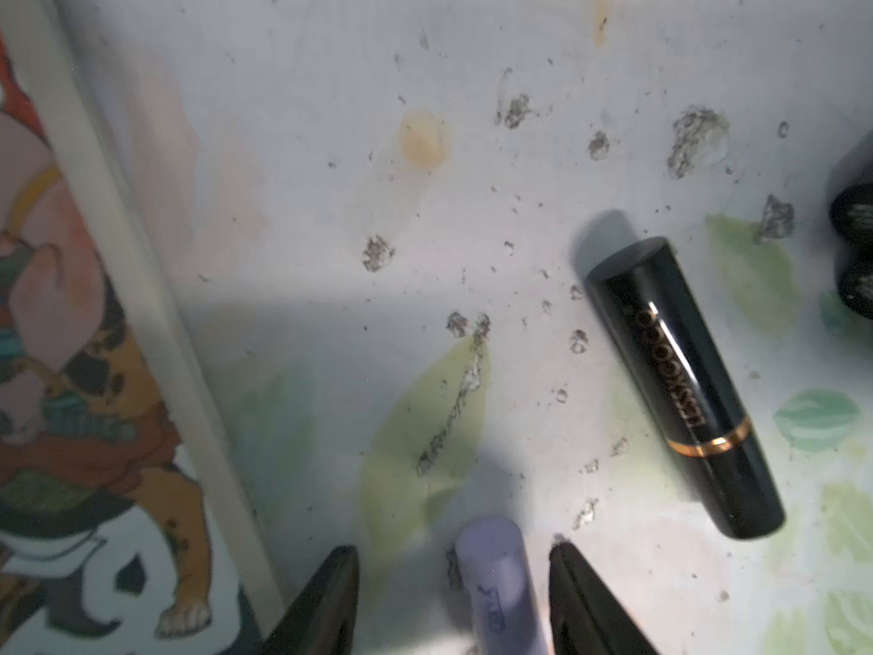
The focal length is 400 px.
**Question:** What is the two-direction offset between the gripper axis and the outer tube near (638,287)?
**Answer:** 1.7 inches to the right, then 2.1 inches up

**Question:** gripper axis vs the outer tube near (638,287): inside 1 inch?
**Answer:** No

